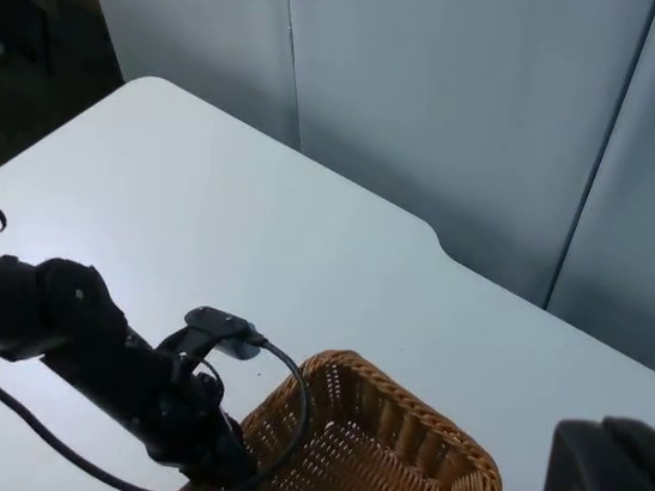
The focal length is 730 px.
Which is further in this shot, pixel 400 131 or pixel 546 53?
pixel 400 131

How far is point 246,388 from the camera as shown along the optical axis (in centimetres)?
71.8

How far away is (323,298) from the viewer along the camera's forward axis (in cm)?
78.5

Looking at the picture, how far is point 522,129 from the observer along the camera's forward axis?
734mm

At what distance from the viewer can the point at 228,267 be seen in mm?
814

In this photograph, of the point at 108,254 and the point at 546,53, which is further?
the point at 108,254

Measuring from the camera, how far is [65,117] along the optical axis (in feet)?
7.440

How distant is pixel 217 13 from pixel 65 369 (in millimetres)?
632

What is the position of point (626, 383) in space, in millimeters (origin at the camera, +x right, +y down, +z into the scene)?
(292, 135, 714)

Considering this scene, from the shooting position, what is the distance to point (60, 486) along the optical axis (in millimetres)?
658

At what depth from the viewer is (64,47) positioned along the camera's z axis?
248.5 centimetres

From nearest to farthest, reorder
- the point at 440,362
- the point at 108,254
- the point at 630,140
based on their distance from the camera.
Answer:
the point at 630,140 → the point at 440,362 → the point at 108,254

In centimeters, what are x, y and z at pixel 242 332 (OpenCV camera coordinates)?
(-6.5, 6.7, 55.5)

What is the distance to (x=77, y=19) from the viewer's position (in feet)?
8.435

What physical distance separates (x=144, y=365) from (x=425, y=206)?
1.666ft

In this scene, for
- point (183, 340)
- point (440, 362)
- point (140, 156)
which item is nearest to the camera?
point (183, 340)

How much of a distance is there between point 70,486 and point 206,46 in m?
0.624

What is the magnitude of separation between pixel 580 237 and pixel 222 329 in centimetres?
41.4

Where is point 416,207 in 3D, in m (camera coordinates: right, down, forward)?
(0.112, -0.048, 0.929)

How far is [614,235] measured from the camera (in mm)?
736

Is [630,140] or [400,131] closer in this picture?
[630,140]

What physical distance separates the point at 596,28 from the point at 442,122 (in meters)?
0.215

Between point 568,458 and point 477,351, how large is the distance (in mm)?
645
